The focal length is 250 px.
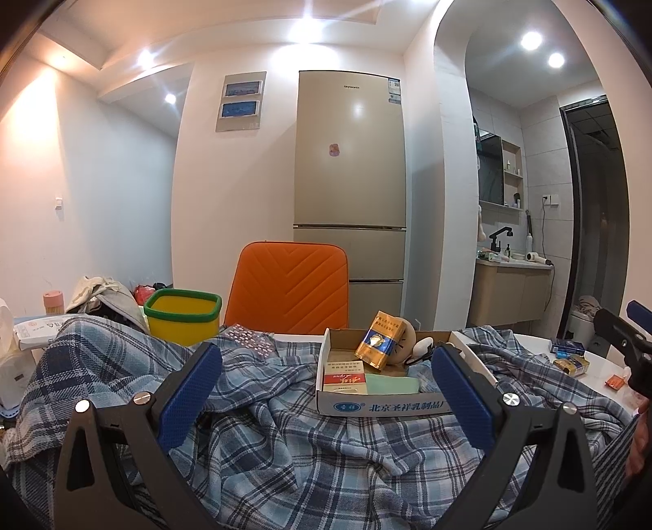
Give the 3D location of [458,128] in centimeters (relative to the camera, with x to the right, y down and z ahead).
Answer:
(75.9, -81.8, 110.3)

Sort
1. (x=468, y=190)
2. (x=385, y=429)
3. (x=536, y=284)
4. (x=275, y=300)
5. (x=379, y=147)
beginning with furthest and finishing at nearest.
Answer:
(x=536, y=284)
(x=468, y=190)
(x=379, y=147)
(x=275, y=300)
(x=385, y=429)

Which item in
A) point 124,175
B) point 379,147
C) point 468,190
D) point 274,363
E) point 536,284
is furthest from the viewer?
point 124,175

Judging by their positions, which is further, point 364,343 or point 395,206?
point 395,206

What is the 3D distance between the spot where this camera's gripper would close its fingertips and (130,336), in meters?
0.163

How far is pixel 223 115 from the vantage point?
1.403 meters

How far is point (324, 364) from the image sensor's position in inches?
13.86

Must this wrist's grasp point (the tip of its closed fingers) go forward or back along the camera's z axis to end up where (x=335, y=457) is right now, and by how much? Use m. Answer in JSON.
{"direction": "forward", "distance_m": 0.070}

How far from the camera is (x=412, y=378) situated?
322 millimetres

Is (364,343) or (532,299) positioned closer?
(364,343)

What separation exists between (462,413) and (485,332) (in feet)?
1.687

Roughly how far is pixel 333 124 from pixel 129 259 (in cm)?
286.9

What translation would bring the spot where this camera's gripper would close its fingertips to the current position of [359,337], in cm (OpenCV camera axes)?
(6.2, 8.3, 30.5)

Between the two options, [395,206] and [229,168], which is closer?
[395,206]

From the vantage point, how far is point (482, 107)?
4.837 feet

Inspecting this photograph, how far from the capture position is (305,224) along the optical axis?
3.545 ft

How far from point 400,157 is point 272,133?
89.7 centimetres

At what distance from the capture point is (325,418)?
0.875ft

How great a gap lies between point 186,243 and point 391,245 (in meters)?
1.337

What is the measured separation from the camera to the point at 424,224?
1.427m

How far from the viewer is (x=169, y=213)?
9.876 feet

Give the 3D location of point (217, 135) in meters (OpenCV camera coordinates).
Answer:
(-0.742, -0.947, 1.430)

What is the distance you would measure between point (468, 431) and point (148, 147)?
12.148ft

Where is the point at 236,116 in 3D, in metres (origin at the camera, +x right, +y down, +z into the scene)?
(-0.607, -1.077, 1.413)

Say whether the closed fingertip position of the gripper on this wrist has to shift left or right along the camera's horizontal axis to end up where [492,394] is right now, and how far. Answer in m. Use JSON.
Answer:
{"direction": "right", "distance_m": 0.054}

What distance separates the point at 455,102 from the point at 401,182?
0.709 metres

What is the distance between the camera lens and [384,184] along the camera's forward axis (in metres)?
1.072
